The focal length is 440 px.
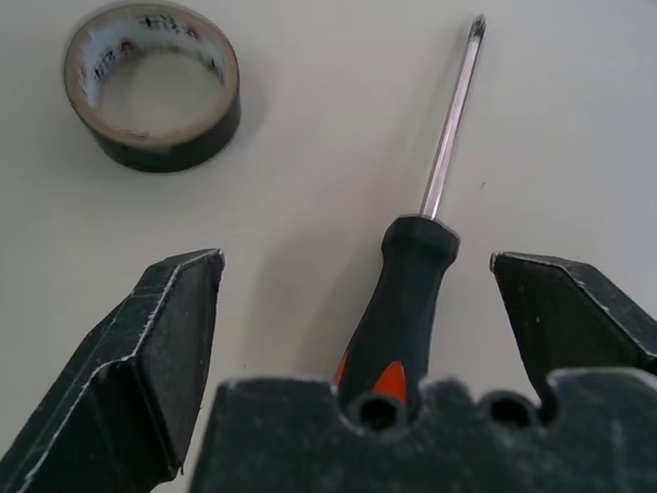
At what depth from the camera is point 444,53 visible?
186mm

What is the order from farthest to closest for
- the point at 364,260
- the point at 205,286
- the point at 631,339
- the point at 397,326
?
1. the point at 364,260
2. the point at 397,326
3. the point at 205,286
4. the point at 631,339

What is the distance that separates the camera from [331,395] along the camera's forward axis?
5.5 cm

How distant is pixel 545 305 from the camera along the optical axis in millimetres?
81

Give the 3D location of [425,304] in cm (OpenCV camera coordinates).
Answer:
(2.9, 1.7, 13.1)

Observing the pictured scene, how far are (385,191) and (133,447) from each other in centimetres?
12.2

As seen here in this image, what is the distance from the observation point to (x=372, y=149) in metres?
0.165

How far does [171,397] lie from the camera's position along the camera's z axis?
0.066 metres

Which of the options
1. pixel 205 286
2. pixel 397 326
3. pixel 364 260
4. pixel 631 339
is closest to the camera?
pixel 631 339

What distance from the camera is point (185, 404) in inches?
2.79

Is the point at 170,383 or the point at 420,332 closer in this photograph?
the point at 170,383

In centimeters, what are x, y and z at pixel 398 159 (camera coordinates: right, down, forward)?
(2.7, -3.3, 16.6)

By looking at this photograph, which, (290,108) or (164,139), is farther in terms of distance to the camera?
(290,108)

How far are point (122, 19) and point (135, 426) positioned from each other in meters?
0.135

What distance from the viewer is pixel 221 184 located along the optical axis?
151mm

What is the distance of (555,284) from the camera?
7.8cm

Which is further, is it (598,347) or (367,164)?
(367,164)

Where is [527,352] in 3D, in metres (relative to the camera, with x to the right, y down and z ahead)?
(0.041, 0.022, 0.089)

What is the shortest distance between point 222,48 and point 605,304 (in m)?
0.137

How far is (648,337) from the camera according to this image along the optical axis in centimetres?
6.1

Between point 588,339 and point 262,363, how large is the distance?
93 mm

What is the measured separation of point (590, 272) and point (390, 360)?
60mm

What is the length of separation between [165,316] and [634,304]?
0.073m
